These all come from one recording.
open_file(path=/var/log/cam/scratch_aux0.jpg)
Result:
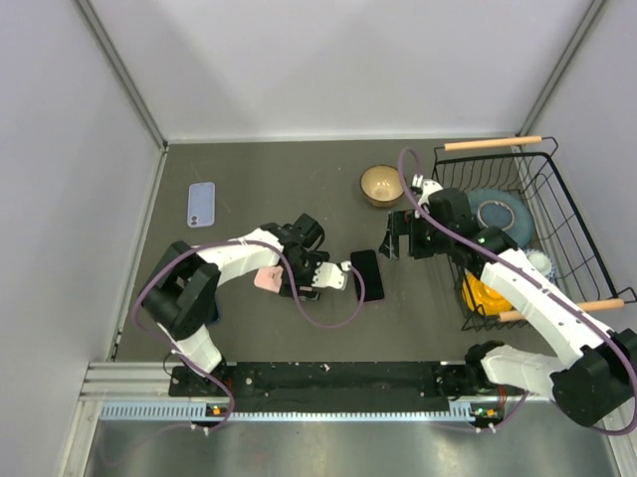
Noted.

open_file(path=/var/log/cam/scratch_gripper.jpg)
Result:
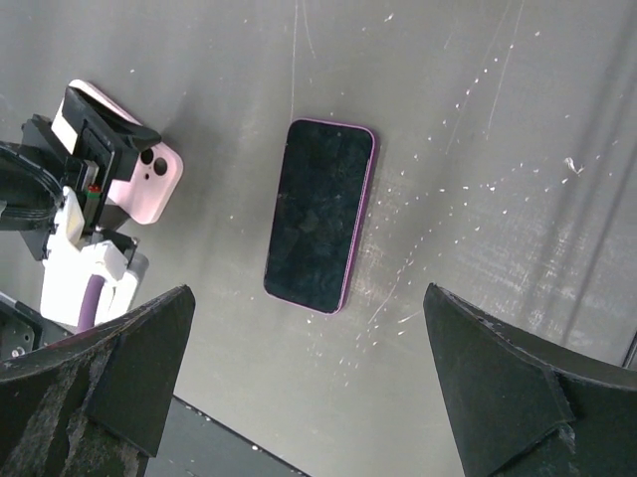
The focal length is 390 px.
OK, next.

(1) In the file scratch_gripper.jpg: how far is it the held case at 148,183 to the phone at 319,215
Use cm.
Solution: 16.9 centimetres
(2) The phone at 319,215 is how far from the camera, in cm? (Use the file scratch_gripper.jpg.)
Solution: 30.2 centimetres
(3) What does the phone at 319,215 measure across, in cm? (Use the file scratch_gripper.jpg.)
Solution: 7.1 centimetres
